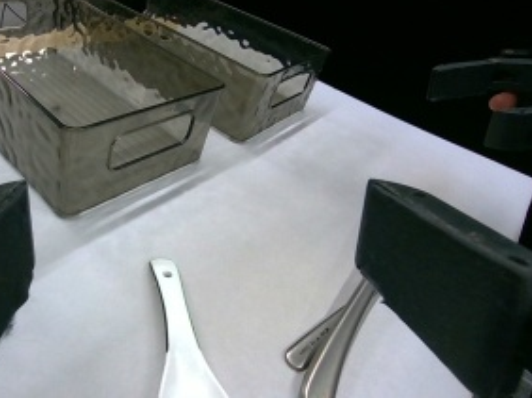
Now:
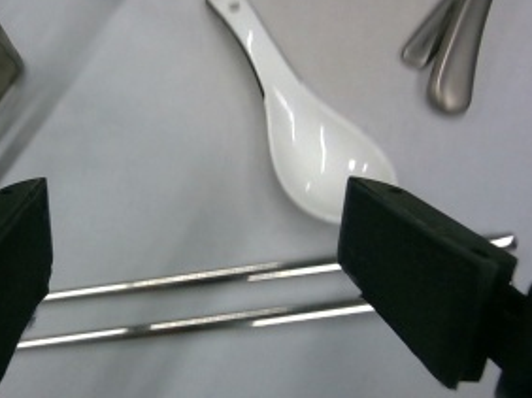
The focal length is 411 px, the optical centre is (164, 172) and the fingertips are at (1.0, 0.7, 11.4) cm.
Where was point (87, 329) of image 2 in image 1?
out of view
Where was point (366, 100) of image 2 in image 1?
[249, 385]
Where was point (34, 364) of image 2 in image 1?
out of view
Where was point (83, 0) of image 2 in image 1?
[62, 231]
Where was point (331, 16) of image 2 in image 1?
[237, 306]
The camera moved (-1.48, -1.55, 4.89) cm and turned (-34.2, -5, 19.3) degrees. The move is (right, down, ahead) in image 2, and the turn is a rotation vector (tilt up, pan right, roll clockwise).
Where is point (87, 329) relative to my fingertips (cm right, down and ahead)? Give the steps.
Same point in image 1: out of view, so can't triangulate
Depth ≈ 16.3 cm
Right of the camera = (x − centre x) × depth / focal length = (87 − 164) × 16.3 / 411 = -3.1 cm
Down from the camera = (y − centre y) × depth / focal length = (329 − 172) × 16.3 / 411 = 6.2 cm
From the fingertips = (right, down, depth) − fingertips = (-3.1, 6.2, 16.3) − (1.0, 0.7, 11.4) = (-4.1, 5.5, 4.9) cm
Between the fingers? no
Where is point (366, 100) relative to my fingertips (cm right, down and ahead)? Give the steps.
Same point in image 1: (249, 385)
Lens distortion: small
Without the rotation = (249, 385) rotated by (34.2, 5, -19.3) degrees = (300, 86)
Parallax in x = 300 − 366 = -66 px
Pixels from centre = 300 − 164 = 136 px
Depth = (focal length × move right − pixels from centre × move ahead) / parallax = (411 × (-1.48) − 136 × 4.89) / (-66) = (-608.28 − 665.04) / (-66) = -1273.32 / (-66) = 19.3 cm
Right of the camera = (x − centre x) × depth / focal length = (366 − 164) × 19.3 / 411 = 9.5 cm
Down from the camera = (y − centre y) × depth / focal length = (100 − 172) × 19.3 / 411 = -3.4 cm
From the fingertips = (right, down, depth) − fingertips = (9.5, -3.4, 19.3) − (1.0, 0.7, 11.4) = (8.5, -4.1, 7.9) cm
Between the fingers? no
